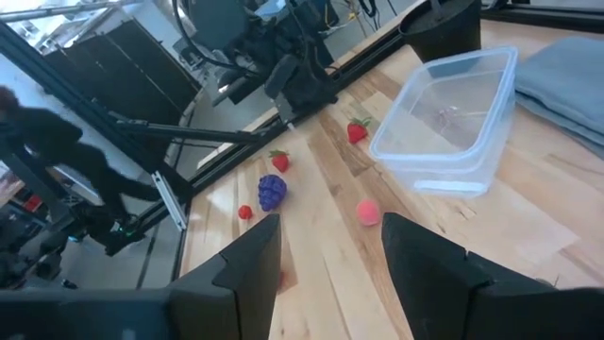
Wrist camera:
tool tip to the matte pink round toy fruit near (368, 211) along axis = 24.2 cm
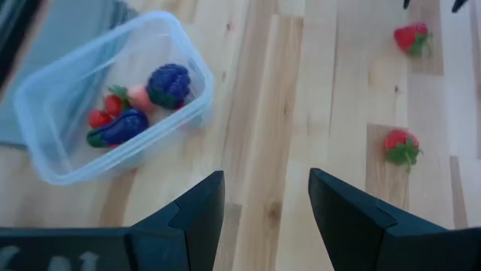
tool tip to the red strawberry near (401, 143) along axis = 13.6 cm
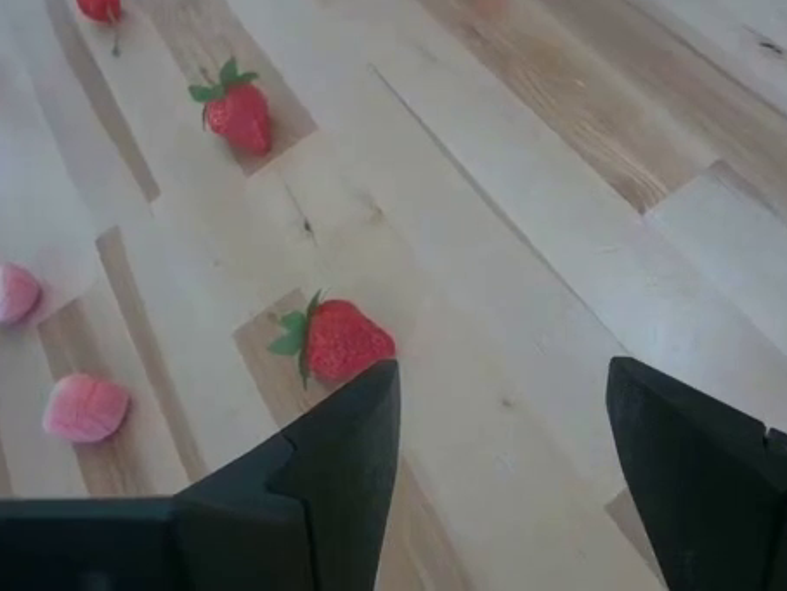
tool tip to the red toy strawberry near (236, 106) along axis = 20.0 cm
